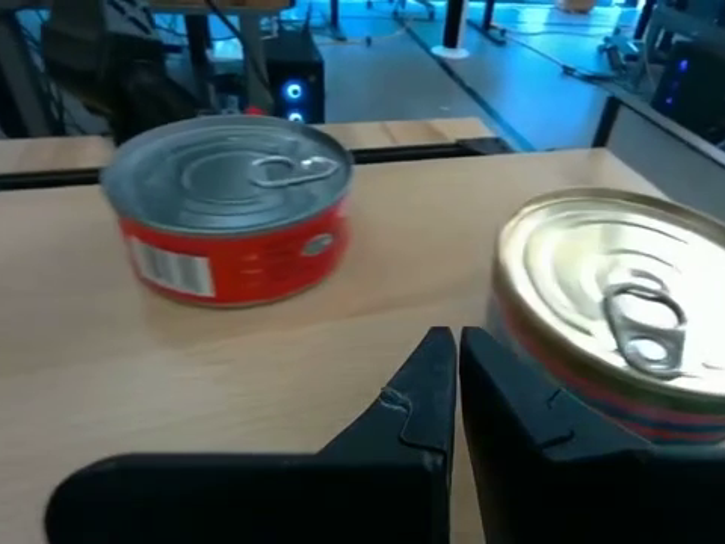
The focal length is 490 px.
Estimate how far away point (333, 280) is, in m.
0.183
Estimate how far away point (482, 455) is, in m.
0.087
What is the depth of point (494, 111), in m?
2.889
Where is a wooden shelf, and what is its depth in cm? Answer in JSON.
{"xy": [61, 333], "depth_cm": 15.2}
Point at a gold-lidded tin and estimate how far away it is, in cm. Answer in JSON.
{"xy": [653, 321], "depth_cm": 13.0}
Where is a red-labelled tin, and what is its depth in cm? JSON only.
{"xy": [228, 207], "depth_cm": 15.8}
